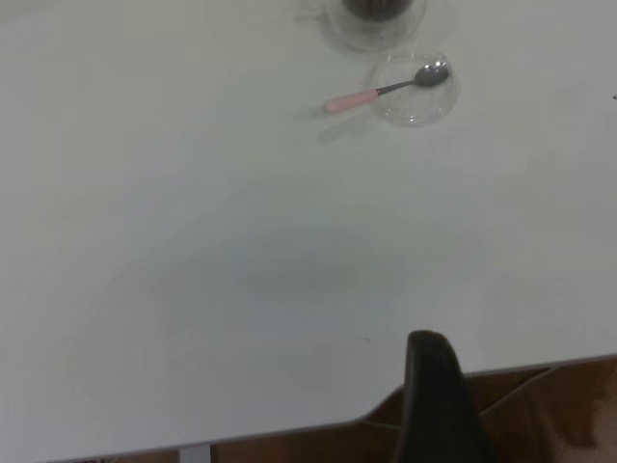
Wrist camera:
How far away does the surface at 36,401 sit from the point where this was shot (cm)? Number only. 46.3
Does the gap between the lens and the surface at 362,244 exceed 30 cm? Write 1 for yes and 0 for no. 1
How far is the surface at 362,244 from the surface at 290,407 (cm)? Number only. 15.0
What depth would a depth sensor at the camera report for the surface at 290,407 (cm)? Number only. 45.6
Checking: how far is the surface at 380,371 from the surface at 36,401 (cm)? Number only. 26.9
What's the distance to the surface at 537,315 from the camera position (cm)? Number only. 48.1
